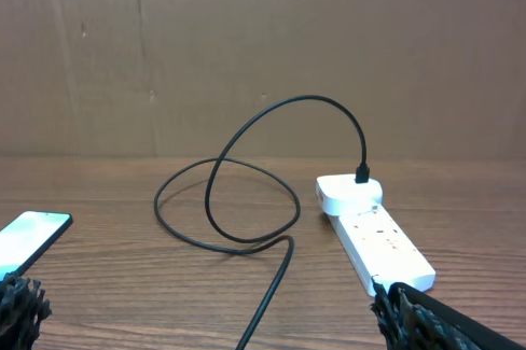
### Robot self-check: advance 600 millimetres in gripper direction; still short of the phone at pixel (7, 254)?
no

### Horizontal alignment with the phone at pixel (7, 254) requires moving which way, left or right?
left

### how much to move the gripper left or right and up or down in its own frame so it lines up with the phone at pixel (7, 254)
236 millimetres left, 176 millimetres down

